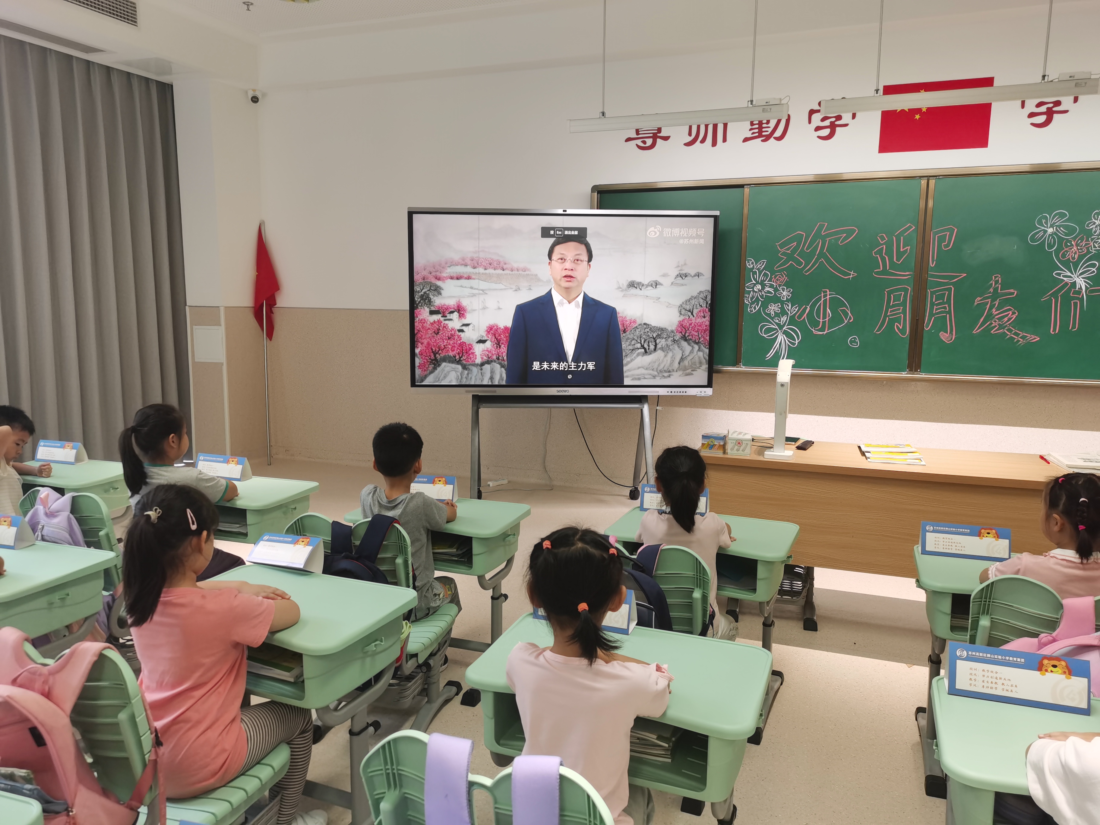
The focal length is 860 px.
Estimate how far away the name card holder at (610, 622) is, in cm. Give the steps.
Endpoints: (534, 619), (636, 600)
True size ≈ 25.9 cm
Size in pixels = √((636 - 534)² + (619 - 600)²) = 104 px
Distance from the camera = focal length · true size / size in pixels = 860 · 25.9 / 104 = 214.2 cm
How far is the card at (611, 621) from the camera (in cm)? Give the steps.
Endpoints: (534, 618), (635, 599)
True size ≈ 26.0 cm
Size in pixels = √((635 - 534)² + (618 - 599)²) = 103 px
Distance from the camera = focal length · true size / size in pixels = 860 · 26.0 / 103 = 217.1 cm
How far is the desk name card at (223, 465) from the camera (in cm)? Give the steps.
Endpoints: (195, 465), (251, 470)
True size ≈ 24.6 cm
Size in pixels = √((251 - 195)² + (470 - 465)²) = 56 px
Distance from the camera = focal length · true size / size in pixels = 860 · 24.6 / 56 = 377.8 cm
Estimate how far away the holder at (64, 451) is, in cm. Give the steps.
Endpoints: (35, 451), (87, 455)
True size ≈ 25.0 cm
Size in pixels = √((87 - 35)² + (455 - 451)²) = 52 px
Distance from the camera = focal length · true size / size in pixels = 860 · 25.0 / 52 = 413.5 cm
